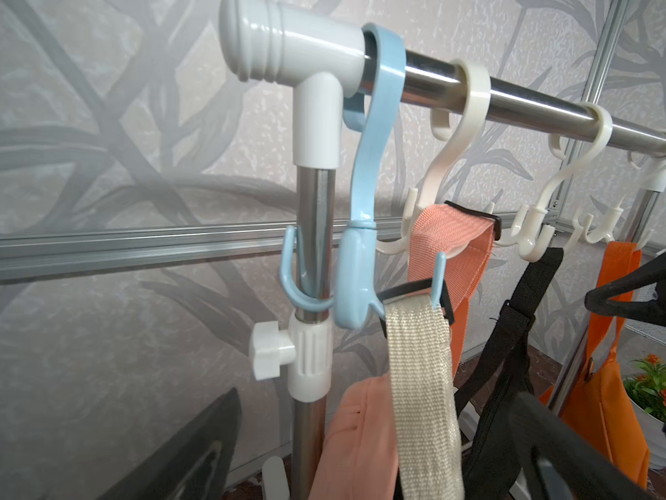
If I want the fingers aimed exactly at the white hook @ <458, 139>, how do I shift them without going forward?
A. 4.7 centimeters to the right / 6.8 centimeters down
B. 4.7 centimeters to the right / 6.8 centimeters up
C. 4.7 centimeters to the left / 6.8 centimeters down
D. 4.7 centimeters to the left / 6.8 centimeters up

B

Please say whether the beige strap lies to the right of the robot's hand.
A. Yes
B. No

A

How far to go forward till I'm level with the white hook @ <458, 139>?
A. 10.6 centimeters
B. 18.5 centimeters

A

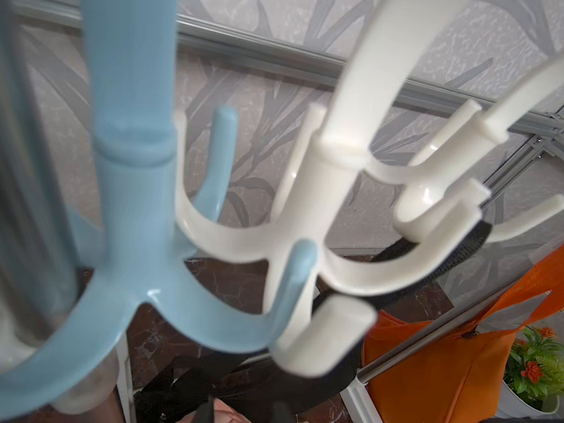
Please say whether the orange bag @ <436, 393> lies to the right of the robot's hand.
A. No
B. Yes

B

How far to go forward till I'm level with the orange bag?
A. 4.3 centimeters
B. 19.6 centimeters
C. 11.9 centimeters
D. 7.2 centimeters

B

